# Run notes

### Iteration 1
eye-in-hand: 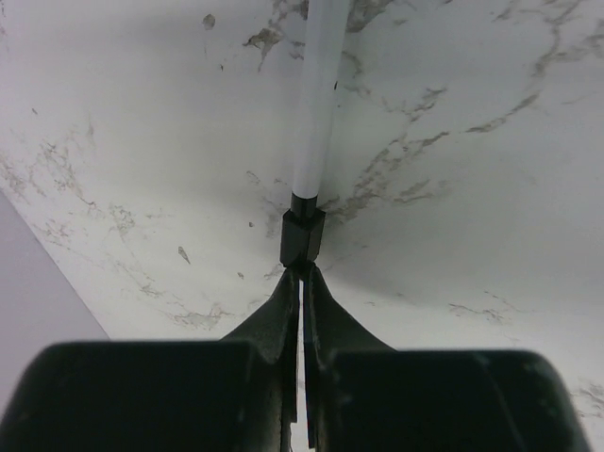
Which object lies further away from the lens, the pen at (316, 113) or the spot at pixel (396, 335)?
the spot at pixel (396, 335)
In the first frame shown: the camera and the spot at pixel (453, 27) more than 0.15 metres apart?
no

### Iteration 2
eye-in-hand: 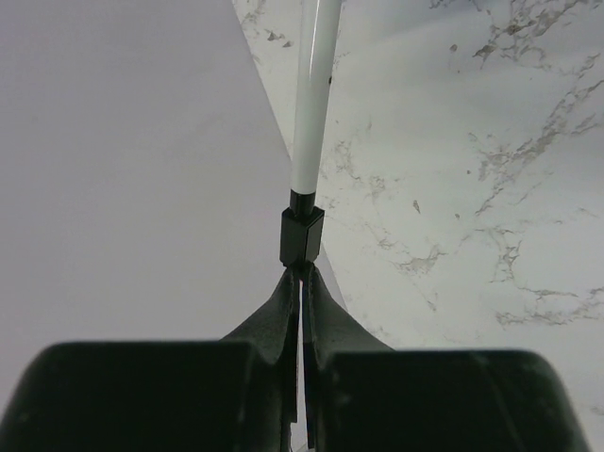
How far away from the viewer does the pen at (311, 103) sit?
0.107 metres
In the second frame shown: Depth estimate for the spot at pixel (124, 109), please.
0.329 metres
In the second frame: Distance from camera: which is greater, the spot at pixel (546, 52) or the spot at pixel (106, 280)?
the spot at pixel (106, 280)
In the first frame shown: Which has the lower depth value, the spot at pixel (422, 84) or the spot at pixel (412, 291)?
the spot at pixel (422, 84)
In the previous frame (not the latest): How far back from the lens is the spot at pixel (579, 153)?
0.090 metres
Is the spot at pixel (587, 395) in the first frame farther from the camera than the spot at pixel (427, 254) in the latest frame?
no
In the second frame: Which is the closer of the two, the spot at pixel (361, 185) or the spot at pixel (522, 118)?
the spot at pixel (522, 118)
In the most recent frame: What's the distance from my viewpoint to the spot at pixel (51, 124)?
0.300 metres
